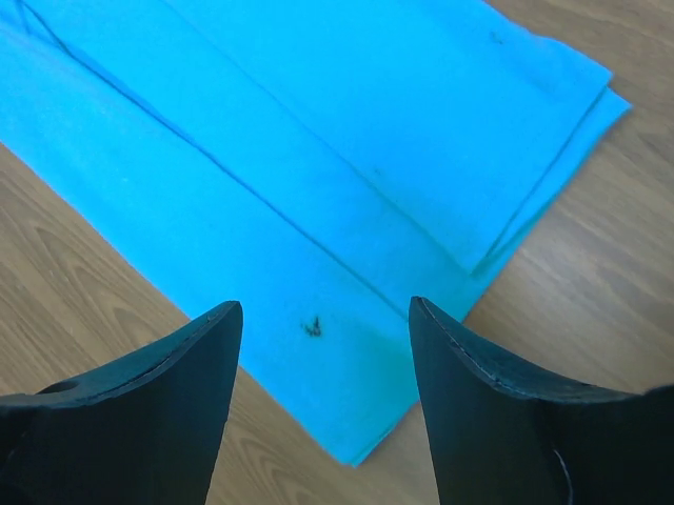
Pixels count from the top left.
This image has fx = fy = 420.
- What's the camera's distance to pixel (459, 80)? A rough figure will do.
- The depth is 21cm.
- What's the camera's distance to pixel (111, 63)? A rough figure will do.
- The depth is 27cm.
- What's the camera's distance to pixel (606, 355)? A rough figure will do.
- The depth is 20cm.
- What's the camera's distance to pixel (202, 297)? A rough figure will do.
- The depth is 26cm.
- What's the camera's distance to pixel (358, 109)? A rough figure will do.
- The depth is 23cm.
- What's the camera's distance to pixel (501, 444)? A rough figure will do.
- The depth is 7cm.
